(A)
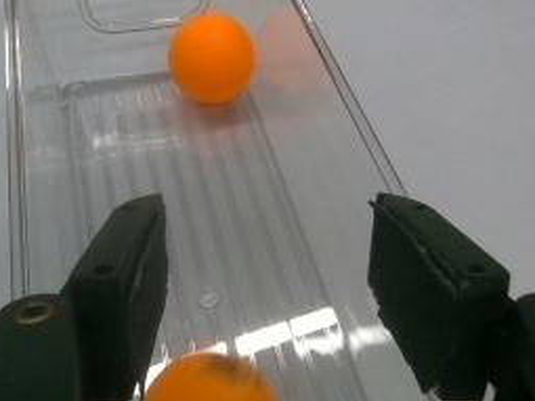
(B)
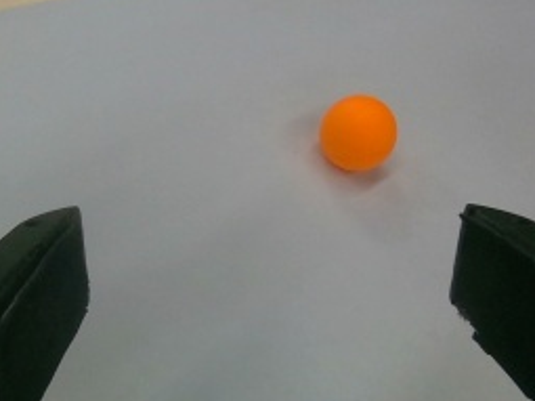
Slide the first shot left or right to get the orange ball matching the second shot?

right

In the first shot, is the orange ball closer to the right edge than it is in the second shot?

no

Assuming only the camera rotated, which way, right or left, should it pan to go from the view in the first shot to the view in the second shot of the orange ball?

left

